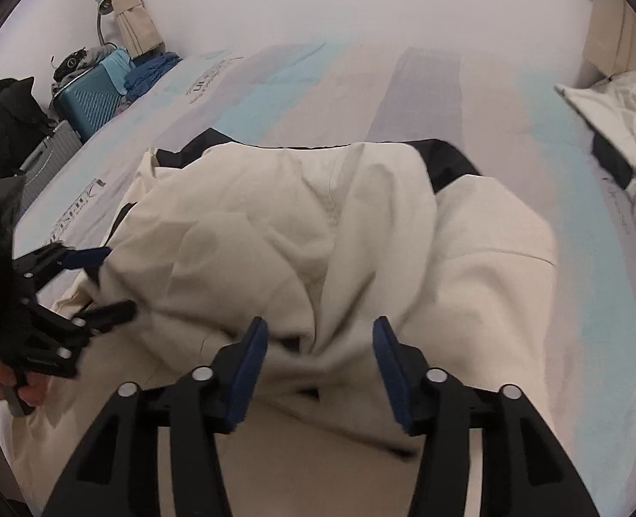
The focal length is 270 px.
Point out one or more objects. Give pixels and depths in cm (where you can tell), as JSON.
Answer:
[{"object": "black bag", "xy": [6, 112]}, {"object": "mattress", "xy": [445, 99], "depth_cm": 38.5}, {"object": "grey case", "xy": [45, 155]}, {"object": "jacket", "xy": [359, 236]}, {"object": "teal suitcase", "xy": [88, 99]}]

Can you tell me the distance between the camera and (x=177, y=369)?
0.164 metres

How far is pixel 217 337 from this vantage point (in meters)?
0.157

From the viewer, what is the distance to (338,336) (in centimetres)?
14.5

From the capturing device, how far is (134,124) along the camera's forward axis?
1.816 feet

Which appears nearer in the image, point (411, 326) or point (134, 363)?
point (411, 326)

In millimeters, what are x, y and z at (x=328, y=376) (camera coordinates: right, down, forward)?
(6, 66, 139)

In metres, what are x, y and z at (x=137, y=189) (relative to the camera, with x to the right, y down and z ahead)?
(-0.259, -0.098, 0.306)

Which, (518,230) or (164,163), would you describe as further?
(164,163)

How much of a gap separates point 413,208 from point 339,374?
110 mm

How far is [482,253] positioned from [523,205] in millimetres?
60

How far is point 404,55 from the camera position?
0.492 m

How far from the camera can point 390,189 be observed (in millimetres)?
171

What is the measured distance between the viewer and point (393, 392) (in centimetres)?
7.7

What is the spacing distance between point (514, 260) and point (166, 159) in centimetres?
43.6

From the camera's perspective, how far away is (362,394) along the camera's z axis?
136 mm

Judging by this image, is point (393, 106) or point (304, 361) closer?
point (304, 361)

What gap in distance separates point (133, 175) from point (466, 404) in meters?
0.545
